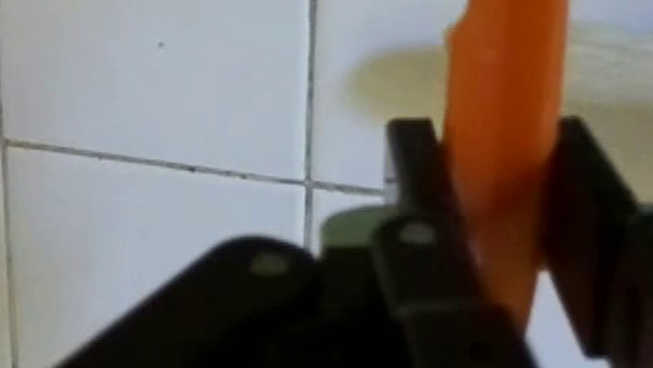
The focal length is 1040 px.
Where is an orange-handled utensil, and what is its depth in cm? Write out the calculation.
Pixel: (507, 37)
Edges: (449, 64), (561, 75)
Size in pixels = sqrt((561 - 449)**2 + (75 - 64)**2) = 113 px
True size ~ 1.7 cm
Distance from the camera = focal length * true size / size in pixels = 1040 * 1.7 / 113 = 15.6 cm
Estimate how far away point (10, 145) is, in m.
0.37
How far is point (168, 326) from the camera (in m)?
0.11
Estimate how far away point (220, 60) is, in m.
0.34
